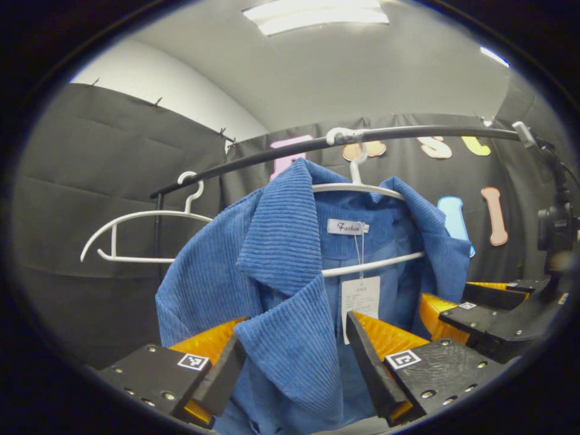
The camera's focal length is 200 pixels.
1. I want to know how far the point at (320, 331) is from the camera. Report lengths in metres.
0.112 metres
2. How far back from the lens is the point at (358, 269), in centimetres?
19.3 centimetres
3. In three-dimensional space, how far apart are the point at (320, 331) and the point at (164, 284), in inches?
5.1 inches
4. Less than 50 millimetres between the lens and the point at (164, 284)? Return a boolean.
False
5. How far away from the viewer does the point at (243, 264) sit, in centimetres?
12.9 centimetres
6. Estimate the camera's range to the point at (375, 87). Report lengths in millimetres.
1694 millimetres
